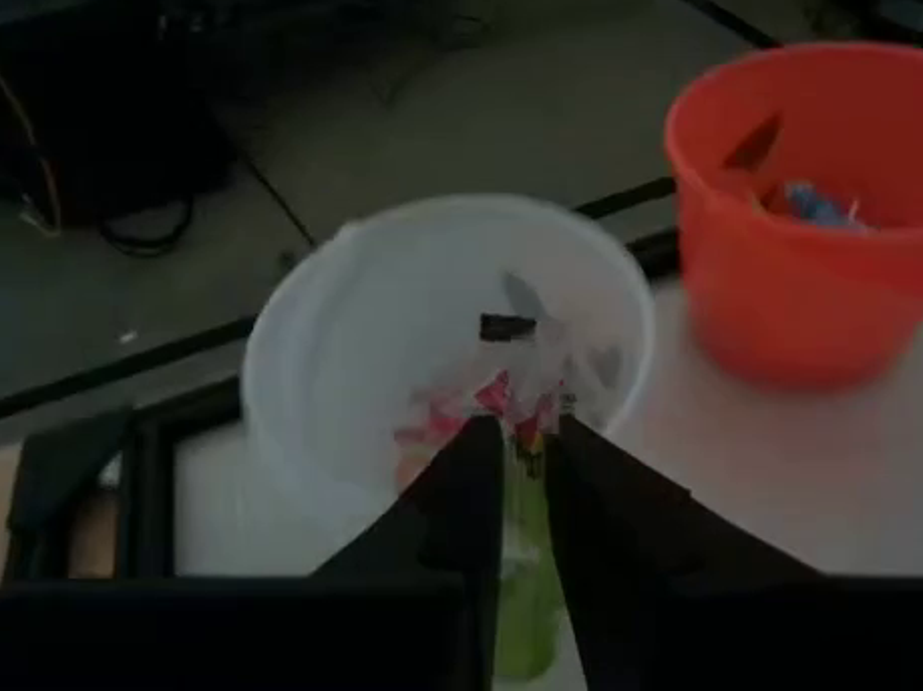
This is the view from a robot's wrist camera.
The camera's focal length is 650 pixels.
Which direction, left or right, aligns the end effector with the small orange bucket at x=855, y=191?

right

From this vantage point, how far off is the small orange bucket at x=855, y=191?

approximately 340 millimetres

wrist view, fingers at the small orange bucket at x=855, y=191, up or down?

up

